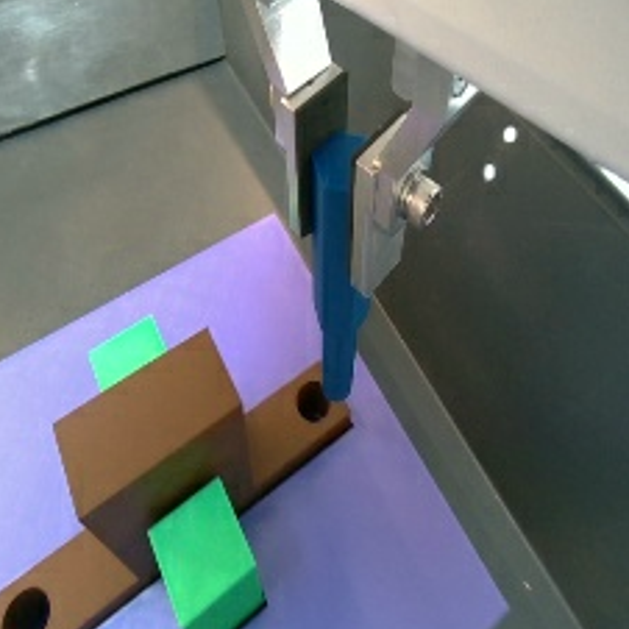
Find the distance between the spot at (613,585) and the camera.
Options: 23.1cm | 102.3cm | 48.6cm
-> 23.1cm
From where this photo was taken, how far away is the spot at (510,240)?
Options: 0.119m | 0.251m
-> 0.251m
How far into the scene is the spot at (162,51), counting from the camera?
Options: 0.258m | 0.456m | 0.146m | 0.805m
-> 0.456m
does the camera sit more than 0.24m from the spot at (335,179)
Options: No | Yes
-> No
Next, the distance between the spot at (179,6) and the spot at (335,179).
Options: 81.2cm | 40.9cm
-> 40.9cm
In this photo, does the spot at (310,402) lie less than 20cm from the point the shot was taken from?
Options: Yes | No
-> No
